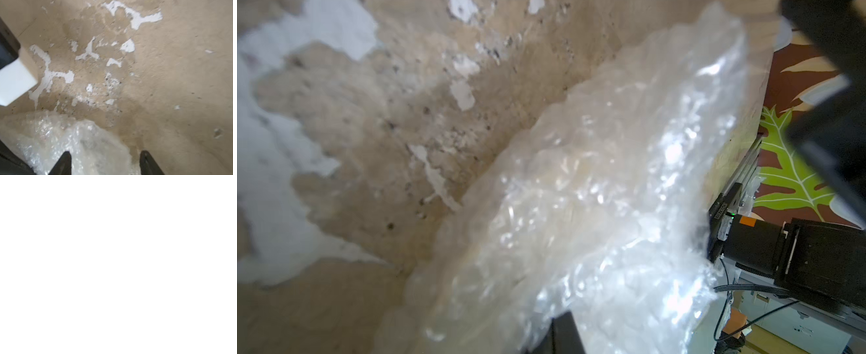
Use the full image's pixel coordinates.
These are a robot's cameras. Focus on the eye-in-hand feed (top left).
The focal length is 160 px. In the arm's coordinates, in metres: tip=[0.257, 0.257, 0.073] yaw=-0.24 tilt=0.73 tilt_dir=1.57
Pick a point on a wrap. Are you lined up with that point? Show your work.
Wrap: pixel (75, 145)
Going straight down, the gripper lands at: (117, 142)
Offset right in the picture ~ -0.036 m
Offset up in the picture ~ 0.000 m
Picture right, in the arm's axes = (cos(yaw), sin(yaw)) = (cos(-0.24), sin(-0.24)) = (0.971, -0.238)
Picture up, in the arm's axes = (-sin(yaw), cos(yaw)) = (0.238, 0.971)
Move = offset right * picture right + offset up * picture up = -0.036 * (0.971, -0.238) + 0.000 * (0.238, 0.971) = (-0.035, 0.009) m
Goal = tip + move = (0.257, 0.257) + (-0.035, 0.009) = (0.222, 0.266) m
Distance to move = sqrt((-0.035)**2 + 0.009**2) = 0.036 m
Lined up (within 0.02 m)? 0.036 >= 0.02, so no
